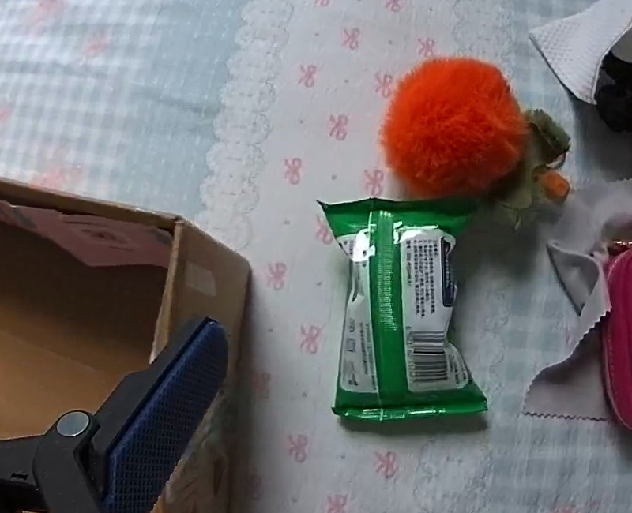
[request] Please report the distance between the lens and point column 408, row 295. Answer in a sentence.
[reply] From the lens, point column 408, row 295 is about 21.6cm away.
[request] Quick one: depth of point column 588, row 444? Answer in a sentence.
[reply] In camera coordinates, point column 588, row 444 has a depth of 22.3cm.
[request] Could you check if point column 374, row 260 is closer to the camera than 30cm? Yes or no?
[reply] Yes.
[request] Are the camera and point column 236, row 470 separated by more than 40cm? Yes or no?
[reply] No.
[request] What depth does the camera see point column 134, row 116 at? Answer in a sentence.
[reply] Point column 134, row 116 sits 30.2cm from the camera.
